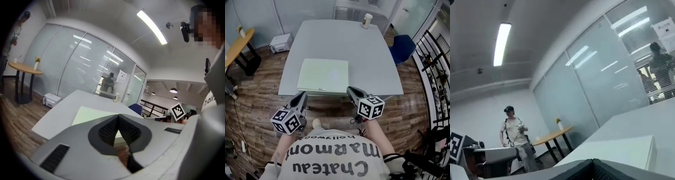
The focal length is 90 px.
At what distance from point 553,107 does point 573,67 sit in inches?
52.13

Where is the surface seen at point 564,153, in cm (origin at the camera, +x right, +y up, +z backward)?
(-3.7, -177.7, -240.7)

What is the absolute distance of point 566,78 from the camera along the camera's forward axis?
90.01 inches

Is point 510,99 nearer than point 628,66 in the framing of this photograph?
No

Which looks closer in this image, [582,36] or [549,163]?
[582,36]

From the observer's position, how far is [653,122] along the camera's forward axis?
351mm

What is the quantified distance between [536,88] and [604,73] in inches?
100.40

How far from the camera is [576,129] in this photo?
2.249m

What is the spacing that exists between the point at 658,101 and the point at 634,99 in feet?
1.199

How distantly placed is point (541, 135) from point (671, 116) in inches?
137.76

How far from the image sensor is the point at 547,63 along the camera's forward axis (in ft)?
9.285

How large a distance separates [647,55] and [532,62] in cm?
334.2

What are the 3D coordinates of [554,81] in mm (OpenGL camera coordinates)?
(-218, 217, -2658)

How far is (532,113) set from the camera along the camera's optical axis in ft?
11.137

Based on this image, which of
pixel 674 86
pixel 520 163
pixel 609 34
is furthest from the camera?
pixel 520 163

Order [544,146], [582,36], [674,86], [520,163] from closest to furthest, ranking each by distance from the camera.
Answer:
[674,86] < [582,36] < [520,163] < [544,146]

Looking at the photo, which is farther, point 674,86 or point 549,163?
point 549,163

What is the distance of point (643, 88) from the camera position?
3.500 ft

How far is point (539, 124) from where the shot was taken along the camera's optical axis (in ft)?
10.944

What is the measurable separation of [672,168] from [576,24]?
8.101 ft

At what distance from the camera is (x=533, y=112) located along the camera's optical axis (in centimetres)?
344.2

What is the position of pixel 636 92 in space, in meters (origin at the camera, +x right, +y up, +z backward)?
(1.081, 0.010, -1.159)

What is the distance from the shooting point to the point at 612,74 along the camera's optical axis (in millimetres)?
1442
